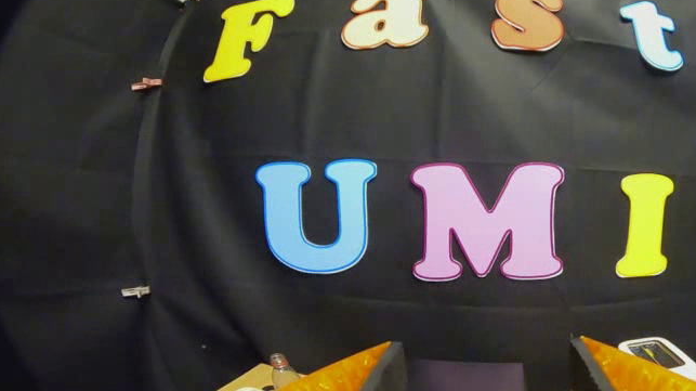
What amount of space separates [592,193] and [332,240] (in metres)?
0.621

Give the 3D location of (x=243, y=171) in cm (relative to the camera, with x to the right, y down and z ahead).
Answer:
(-30.1, -7.0, 94.0)

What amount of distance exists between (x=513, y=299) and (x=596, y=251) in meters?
0.232

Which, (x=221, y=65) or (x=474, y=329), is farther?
(x=221, y=65)

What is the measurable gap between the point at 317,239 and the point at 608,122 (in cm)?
76.8

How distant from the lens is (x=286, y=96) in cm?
88.5

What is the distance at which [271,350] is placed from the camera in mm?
936

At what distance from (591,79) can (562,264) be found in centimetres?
51.0

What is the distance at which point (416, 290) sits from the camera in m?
0.771

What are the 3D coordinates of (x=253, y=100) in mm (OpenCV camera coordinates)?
(-286, -289, 924)

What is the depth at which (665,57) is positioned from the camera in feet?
1.737

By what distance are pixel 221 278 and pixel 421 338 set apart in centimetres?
60.5

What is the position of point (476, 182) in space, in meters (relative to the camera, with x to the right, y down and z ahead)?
(0.277, -0.032, 0.717)

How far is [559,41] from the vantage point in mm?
638

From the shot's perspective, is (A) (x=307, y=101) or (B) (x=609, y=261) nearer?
(B) (x=609, y=261)

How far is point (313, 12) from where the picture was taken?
868mm

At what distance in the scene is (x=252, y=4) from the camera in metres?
0.943

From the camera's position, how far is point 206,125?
0.989 metres

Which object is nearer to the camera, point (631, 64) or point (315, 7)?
point (631, 64)

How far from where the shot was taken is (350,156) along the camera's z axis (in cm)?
82.5

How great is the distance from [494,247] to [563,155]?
0.931 ft
